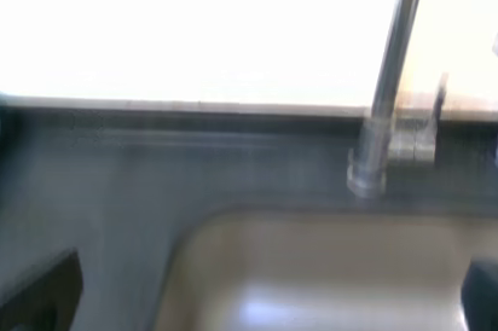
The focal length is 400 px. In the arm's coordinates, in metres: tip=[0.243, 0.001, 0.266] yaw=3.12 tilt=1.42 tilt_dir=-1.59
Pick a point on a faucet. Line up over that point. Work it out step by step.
Faucet: pixel (393, 74)
Going straight down, the gripper lands: below the picture
Gap right in the picture ≈ 0.122 m
Gap up in the picture ≈ 0.325 m
Picture right, in the arm's axes = (cos(yaw), sin(yaw)) = (cos(3.12), sin(3.12)) = (-1.000, 0.022)
Picture up, in the arm's axes = (-sin(yaw), cos(yaw)) = (-0.022, -1.000)
Move = gap right · picture right + gap up · picture up = 0.122 · (-1.000, 0.022) + 0.325 · (-0.022, -1.000) = (-0.129, -0.322) m
Target = tip + move = (0.243, 0.001) + (-0.129, -0.322) = (0.114, -0.321) m
Length of the move = √((-0.129)² + (-0.322)²) = 0.347 m
Lined up already (within 0.02 m)? 0.347 ≥ 0.02, so no
